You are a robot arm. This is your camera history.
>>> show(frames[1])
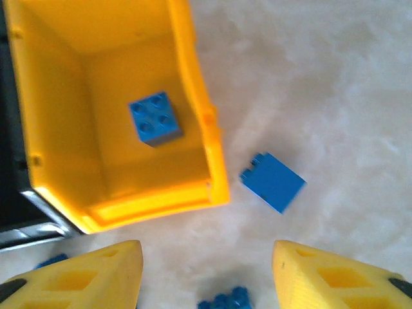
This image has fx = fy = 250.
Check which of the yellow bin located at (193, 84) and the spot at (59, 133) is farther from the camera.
the spot at (59, 133)
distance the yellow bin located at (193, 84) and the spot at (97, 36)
123 mm
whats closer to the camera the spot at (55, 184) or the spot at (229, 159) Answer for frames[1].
the spot at (55, 184)
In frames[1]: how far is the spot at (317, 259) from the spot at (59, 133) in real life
186 mm
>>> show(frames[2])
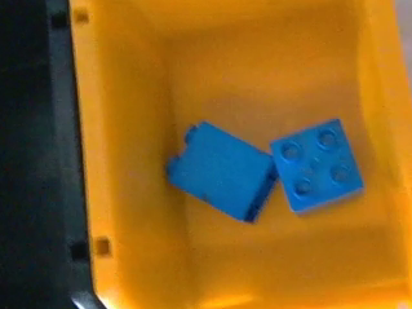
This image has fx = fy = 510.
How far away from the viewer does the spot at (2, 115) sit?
302 mm
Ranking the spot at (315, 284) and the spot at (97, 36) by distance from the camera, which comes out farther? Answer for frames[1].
the spot at (97, 36)
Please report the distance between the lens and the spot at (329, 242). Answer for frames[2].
239 mm
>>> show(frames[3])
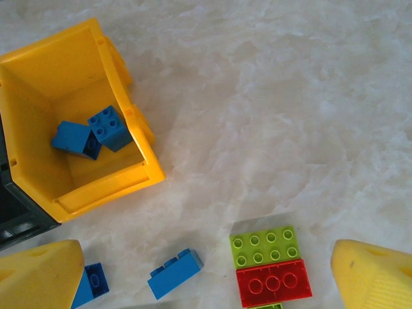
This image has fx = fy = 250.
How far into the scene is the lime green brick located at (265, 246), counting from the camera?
242 mm
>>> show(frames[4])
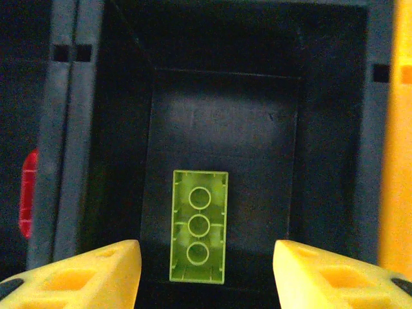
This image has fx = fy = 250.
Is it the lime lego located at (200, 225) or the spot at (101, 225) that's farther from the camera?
the lime lego located at (200, 225)
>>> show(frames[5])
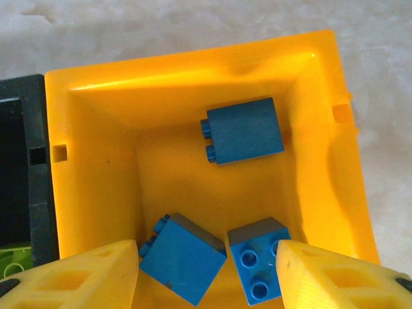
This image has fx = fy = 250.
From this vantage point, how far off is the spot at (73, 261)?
73 mm
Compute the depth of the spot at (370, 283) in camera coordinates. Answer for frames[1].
63 mm
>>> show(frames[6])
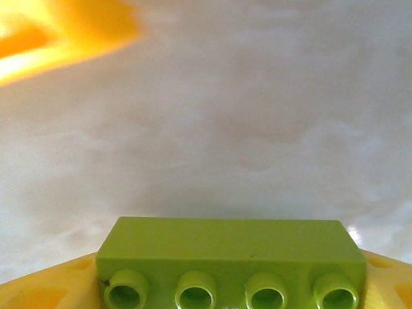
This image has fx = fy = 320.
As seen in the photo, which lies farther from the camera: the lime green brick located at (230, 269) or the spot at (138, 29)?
the spot at (138, 29)
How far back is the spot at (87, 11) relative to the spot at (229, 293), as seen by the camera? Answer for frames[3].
119 mm
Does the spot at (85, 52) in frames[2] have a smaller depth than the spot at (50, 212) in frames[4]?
no
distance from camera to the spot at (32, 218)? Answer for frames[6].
116 mm
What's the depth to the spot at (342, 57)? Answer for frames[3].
308 mm
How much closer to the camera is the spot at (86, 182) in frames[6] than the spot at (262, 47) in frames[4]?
21 mm
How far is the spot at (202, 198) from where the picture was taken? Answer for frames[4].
149 mm
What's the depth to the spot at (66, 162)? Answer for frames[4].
96 mm
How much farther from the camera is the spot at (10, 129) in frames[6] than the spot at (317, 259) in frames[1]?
33 mm
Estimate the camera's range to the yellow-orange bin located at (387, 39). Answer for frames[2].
175 mm
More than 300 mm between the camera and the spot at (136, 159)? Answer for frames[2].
no
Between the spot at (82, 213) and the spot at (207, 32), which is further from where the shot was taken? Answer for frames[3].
the spot at (207, 32)
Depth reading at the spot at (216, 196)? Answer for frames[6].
107 mm
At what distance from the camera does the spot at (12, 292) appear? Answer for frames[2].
281 mm
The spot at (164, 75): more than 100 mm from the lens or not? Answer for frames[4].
yes
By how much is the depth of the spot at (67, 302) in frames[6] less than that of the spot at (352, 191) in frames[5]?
31 mm
